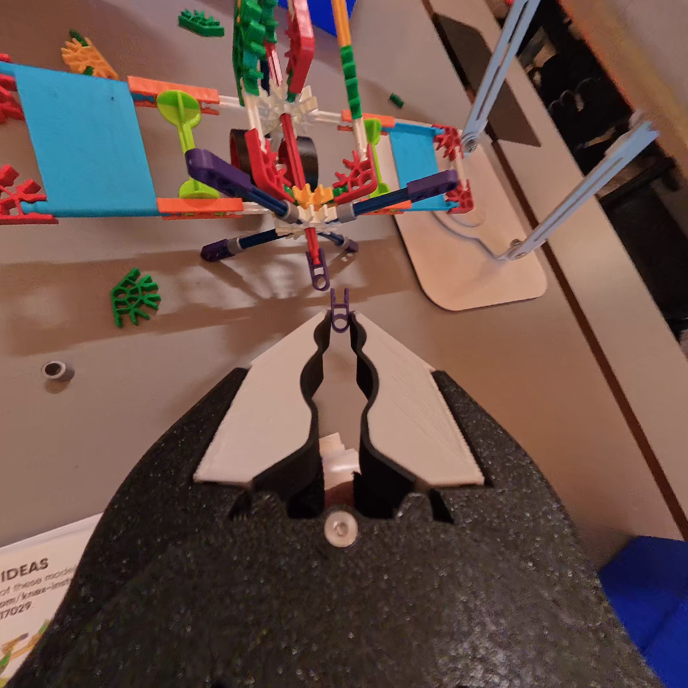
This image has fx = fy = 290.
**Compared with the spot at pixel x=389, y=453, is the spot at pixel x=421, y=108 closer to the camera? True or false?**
false

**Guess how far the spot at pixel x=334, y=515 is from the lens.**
5.6 cm

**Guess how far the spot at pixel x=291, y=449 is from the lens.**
6.9 cm

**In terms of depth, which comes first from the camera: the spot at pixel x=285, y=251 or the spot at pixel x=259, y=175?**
the spot at pixel x=259, y=175

